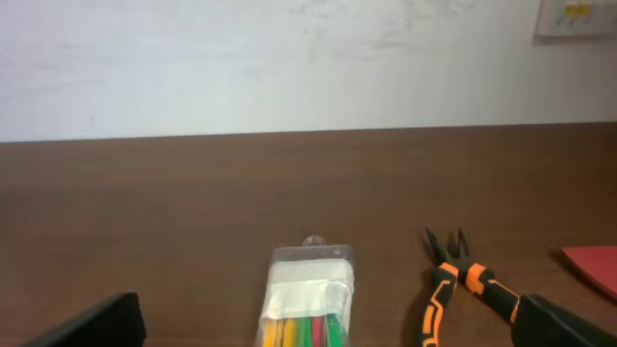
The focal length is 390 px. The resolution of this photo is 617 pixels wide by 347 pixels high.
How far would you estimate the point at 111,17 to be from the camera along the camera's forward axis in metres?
0.55

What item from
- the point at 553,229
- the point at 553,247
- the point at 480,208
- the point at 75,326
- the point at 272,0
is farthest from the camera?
the point at 272,0

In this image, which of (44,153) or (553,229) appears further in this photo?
(44,153)

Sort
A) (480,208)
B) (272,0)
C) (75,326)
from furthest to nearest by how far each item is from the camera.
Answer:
(272,0) → (480,208) → (75,326)

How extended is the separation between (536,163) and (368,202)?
248mm

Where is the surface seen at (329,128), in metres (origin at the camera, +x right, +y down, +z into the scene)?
(0.036, -0.074, 0.632)

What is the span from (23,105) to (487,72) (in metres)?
0.72

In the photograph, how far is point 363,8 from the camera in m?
0.54

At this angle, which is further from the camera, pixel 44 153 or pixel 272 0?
pixel 44 153

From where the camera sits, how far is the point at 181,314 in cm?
31.5

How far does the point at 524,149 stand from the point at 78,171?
24.72 inches

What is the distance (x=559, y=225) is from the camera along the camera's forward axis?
389 millimetres

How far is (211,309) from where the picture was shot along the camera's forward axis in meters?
0.32

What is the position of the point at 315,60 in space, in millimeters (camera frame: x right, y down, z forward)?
(11, -169, 576)

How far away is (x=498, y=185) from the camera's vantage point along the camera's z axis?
1.520 ft

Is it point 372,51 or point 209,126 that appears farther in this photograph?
point 209,126

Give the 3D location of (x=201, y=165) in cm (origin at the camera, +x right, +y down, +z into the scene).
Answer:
(-14.7, -1.2, 53.9)

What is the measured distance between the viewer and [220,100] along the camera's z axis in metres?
0.61

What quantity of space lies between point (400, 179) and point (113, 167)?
391mm

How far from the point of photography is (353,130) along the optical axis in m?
0.62

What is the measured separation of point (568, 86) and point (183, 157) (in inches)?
23.80

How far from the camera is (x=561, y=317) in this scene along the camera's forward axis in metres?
0.07

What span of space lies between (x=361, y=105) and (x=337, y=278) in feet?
1.24
